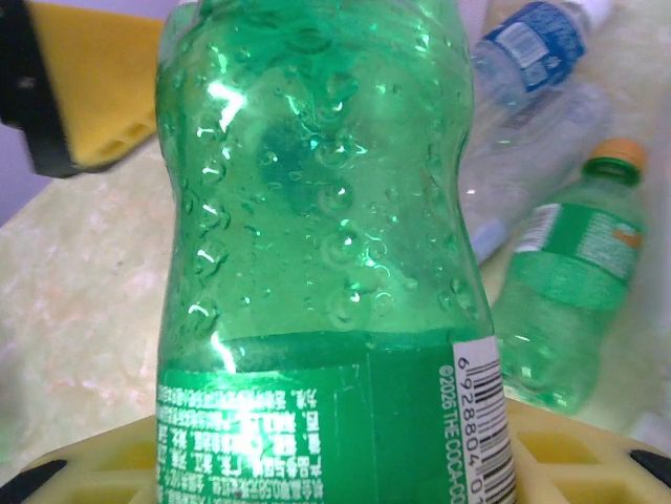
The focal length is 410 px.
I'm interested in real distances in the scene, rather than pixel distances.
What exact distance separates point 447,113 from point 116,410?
1.132 ft

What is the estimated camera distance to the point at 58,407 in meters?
0.336

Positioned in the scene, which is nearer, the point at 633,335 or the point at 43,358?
the point at 633,335

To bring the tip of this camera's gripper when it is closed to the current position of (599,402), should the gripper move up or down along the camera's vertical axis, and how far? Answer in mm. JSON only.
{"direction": "down", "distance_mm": 46}

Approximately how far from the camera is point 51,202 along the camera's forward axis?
1.505ft

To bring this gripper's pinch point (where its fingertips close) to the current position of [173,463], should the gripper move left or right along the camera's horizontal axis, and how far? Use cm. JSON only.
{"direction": "left", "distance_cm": 2.4}

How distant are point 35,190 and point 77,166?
498 mm

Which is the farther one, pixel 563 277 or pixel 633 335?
pixel 633 335

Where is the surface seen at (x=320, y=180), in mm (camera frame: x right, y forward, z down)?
(-3, 62, -11)

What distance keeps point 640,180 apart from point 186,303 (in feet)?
0.873

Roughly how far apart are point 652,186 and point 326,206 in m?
0.286

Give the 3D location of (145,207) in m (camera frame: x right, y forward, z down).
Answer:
(-0.193, 0.406, -0.045)

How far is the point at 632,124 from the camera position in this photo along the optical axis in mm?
283

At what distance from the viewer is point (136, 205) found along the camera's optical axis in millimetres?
410

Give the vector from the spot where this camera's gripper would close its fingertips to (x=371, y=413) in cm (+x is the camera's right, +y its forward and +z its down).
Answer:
(0.2, -4.2, -1.6)

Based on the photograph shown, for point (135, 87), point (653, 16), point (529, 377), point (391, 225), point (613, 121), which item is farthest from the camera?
point (653, 16)

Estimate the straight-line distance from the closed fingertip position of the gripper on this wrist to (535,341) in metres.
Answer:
0.139

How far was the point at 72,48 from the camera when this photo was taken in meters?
0.136

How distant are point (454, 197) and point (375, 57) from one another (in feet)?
0.091

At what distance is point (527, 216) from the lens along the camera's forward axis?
0.913ft

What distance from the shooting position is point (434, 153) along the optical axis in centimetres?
7.0

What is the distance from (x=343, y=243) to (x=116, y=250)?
0.396m

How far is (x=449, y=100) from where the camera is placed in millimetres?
74

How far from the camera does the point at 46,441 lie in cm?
32.5

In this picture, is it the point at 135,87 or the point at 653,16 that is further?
the point at 653,16

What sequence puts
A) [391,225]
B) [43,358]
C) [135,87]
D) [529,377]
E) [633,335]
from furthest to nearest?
[43,358] → [633,335] → [529,377] → [135,87] → [391,225]

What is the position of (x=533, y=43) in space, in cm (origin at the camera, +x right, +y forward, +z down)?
(12.8, 26.5, -13.7)
